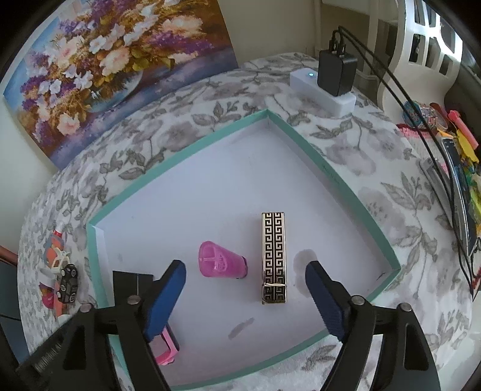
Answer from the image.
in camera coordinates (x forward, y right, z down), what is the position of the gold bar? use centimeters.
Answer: (14.0, 2.5, 6.0)
